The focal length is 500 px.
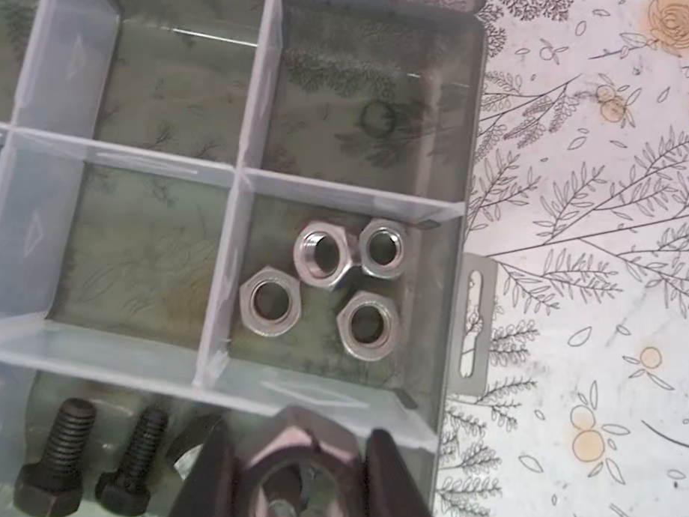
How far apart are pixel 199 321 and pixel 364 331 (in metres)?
0.067

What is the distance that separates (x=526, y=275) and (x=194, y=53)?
0.550ft

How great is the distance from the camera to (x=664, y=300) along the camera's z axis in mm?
228

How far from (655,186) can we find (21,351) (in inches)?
9.86

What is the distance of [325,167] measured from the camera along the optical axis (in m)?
0.214

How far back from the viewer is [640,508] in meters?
0.226

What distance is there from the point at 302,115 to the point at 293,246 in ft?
0.174

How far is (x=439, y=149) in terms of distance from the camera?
0.710ft

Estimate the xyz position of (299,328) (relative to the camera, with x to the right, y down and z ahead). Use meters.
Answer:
(-0.019, 0.025, 0.213)

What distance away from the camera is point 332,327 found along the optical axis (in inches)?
8.41

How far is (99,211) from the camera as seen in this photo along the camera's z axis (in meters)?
0.205

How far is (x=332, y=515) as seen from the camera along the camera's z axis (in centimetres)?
8.2

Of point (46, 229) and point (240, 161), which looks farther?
point (46, 229)

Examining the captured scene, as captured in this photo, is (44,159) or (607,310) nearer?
(44,159)

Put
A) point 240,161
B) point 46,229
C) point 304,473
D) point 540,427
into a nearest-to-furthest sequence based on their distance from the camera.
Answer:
point 304,473 < point 240,161 < point 46,229 < point 540,427

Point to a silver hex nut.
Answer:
(296, 503)

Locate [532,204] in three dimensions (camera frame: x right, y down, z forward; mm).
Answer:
(79, -23, 223)

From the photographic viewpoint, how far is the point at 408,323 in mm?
213
